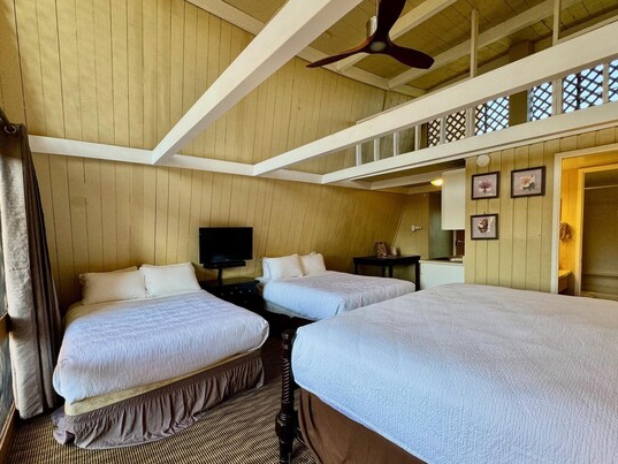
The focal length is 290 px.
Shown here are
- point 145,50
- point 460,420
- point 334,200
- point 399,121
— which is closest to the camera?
point 460,420

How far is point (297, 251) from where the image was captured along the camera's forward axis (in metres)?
4.76

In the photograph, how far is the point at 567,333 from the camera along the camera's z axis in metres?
1.41

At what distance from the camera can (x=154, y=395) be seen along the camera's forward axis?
1.78 metres

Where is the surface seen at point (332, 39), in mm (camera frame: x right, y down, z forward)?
(249, -2059, 3322)

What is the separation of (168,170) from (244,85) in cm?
202

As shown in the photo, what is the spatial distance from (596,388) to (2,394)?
2.86 m

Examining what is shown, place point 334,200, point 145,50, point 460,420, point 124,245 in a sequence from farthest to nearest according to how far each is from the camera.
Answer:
point 334,200 > point 124,245 > point 145,50 > point 460,420

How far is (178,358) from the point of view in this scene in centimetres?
183

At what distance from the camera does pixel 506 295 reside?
2280 millimetres

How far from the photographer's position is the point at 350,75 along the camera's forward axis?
3.97 m

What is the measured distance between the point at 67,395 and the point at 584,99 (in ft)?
15.2

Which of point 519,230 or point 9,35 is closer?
point 9,35

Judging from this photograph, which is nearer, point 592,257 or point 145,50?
point 145,50

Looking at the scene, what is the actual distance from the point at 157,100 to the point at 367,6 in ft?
7.14

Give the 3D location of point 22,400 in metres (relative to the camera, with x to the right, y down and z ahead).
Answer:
(-1.84, 1.08, 1.83)

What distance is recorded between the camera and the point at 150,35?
2.63 metres

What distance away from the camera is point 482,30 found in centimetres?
338

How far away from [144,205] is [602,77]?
4.54m

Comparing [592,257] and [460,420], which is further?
[592,257]

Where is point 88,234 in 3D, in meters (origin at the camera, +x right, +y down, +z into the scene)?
(-2.21, 0.03, 2.95)

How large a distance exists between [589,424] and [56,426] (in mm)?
2629

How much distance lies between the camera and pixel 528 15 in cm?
309
